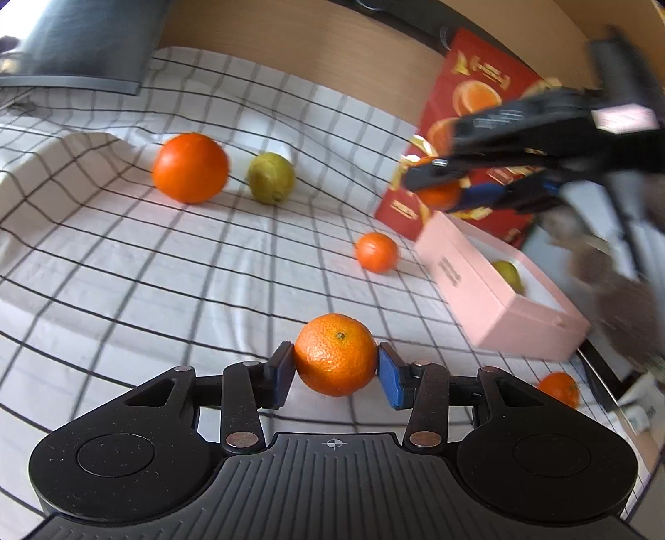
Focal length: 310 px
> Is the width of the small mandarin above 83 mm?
nope
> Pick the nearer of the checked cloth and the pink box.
the checked cloth
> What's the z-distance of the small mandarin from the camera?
303 mm
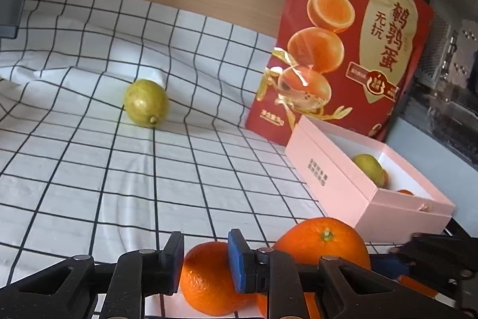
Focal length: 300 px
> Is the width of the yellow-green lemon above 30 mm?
yep
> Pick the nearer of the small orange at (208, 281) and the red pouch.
the small orange
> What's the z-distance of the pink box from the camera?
283 mm
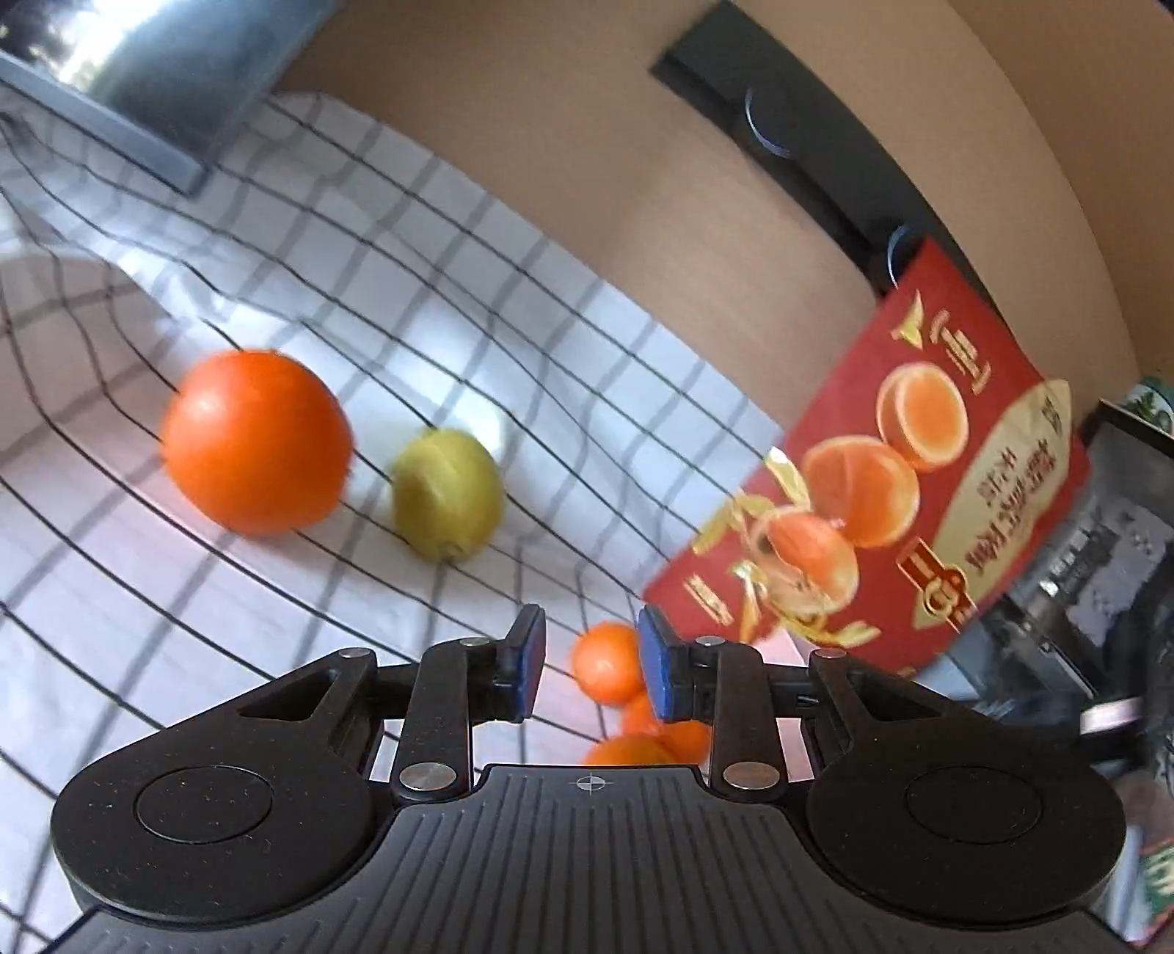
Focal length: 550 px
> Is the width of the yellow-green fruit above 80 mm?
nope
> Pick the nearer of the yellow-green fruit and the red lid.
the yellow-green fruit
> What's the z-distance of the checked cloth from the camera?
283 mm
